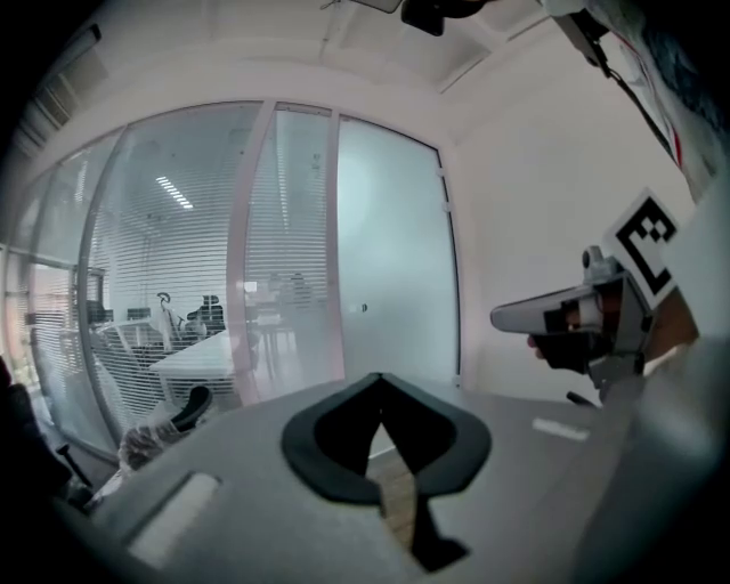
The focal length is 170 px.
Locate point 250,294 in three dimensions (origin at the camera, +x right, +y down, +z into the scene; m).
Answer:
(-0.497, 0.022, 0.622)

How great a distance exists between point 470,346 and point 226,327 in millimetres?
1466

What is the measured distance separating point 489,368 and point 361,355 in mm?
1051

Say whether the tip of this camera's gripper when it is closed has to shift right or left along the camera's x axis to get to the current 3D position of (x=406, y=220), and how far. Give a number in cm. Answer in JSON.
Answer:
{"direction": "right", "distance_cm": 20.8}

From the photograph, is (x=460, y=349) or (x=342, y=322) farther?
(x=460, y=349)

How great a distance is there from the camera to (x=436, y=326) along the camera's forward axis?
1034 millimetres

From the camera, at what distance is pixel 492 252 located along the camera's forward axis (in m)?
1.087

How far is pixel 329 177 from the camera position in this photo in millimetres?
775

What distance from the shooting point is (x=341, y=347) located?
0.768 m

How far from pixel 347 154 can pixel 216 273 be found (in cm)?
91.9

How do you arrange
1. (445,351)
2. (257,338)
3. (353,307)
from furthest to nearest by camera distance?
1. (445,351)
2. (353,307)
3. (257,338)

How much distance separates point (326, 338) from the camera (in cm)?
74.7

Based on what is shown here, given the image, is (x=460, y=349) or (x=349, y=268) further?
(x=460, y=349)

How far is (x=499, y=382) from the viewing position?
1.016m

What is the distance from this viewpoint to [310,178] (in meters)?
0.739

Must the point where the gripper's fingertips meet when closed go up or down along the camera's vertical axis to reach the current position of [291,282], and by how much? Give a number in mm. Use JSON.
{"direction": "up", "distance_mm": 85}

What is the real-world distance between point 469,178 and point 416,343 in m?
1.379

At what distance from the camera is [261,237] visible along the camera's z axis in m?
0.648

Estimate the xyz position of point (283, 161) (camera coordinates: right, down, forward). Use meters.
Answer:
(-0.436, -0.642, 0.682)

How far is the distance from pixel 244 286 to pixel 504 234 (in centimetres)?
153.4

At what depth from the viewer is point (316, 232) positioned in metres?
0.749

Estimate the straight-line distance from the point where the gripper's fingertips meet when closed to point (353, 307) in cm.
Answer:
71.9

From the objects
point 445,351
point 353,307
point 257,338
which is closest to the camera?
point 257,338

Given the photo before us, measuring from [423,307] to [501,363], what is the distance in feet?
2.530

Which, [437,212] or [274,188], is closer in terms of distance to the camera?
[274,188]

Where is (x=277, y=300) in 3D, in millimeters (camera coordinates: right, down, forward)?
(-394, 46, 672)

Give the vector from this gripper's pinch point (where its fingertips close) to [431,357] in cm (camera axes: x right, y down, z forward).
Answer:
(37.7, 37.8, 90.0)
